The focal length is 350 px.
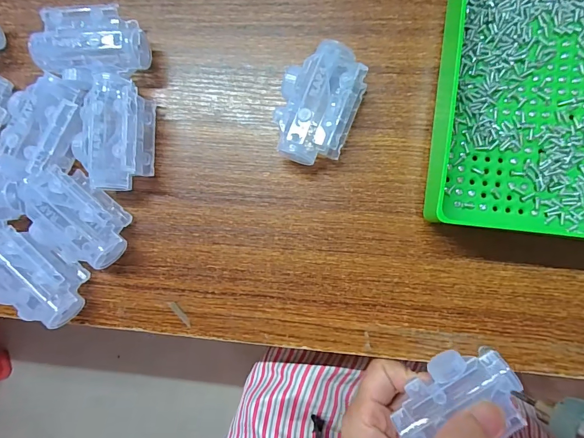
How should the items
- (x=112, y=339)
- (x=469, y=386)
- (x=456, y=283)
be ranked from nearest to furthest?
(x=469, y=386) → (x=456, y=283) → (x=112, y=339)

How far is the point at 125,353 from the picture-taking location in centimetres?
115.2

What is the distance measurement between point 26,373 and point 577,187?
1.275m

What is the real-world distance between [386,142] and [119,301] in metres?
0.203

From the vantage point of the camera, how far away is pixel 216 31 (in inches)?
9.31

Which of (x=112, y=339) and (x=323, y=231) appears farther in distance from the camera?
(x=112, y=339)

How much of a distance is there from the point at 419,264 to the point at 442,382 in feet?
0.219

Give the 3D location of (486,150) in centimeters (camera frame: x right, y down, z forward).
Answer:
(11.3, -4.0, 20.7)

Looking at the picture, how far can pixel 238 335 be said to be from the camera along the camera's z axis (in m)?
0.228

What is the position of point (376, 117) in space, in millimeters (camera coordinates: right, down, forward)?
(53, -64, 225)

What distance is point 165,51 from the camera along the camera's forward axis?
9.43 inches

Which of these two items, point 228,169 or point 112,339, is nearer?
point 228,169

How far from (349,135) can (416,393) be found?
157 mm

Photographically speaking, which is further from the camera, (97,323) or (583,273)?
(97,323)

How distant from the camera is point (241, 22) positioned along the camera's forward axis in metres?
0.235

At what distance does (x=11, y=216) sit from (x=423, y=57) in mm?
282

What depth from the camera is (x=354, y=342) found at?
0.221 metres

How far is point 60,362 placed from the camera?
3.405ft

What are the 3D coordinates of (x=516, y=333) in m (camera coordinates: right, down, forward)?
(0.134, 0.068, 0.213)

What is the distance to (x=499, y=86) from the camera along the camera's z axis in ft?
0.677

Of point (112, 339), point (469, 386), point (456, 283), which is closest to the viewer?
point (469, 386)

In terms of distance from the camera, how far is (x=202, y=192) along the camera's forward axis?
0.233 meters

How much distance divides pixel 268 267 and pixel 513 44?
7.69 inches
